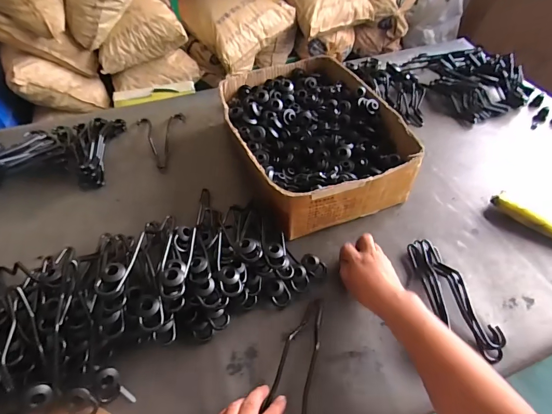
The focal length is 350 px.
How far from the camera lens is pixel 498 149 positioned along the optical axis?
34.34 inches

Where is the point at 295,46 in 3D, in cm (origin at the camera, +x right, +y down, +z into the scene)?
(11.9, -95.6, 208.9)

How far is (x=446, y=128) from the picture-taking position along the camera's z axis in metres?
0.879

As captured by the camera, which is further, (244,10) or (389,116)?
(244,10)

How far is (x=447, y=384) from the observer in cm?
41.3

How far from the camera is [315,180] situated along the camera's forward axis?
62.9 cm

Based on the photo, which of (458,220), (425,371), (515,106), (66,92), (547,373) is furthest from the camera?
(66,92)

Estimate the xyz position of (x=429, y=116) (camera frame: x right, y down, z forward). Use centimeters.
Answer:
(40.0, -23.6, 91.3)

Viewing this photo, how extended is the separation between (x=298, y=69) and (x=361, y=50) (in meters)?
1.484

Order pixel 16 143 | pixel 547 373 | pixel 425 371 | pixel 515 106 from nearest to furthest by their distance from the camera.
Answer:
pixel 425 371, pixel 16 143, pixel 515 106, pixel 547 373

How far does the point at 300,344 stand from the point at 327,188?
26.0 centimetres

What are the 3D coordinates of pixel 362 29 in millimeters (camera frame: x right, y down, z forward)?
(513, -1056, 2078)

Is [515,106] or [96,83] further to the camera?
[96,83]

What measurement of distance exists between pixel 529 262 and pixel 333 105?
494 millimetres

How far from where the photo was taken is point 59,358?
467mm

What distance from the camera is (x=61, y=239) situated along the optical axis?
0.685 meters

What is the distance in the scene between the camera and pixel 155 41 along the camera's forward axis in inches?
65.45

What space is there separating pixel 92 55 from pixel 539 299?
6.235 feet

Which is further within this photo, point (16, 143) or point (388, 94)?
point (388, 94)

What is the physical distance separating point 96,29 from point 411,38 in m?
1.699

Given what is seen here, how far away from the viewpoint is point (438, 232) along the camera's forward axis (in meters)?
0.697

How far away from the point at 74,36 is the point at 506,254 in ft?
5.991

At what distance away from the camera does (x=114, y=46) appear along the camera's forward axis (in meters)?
1.644
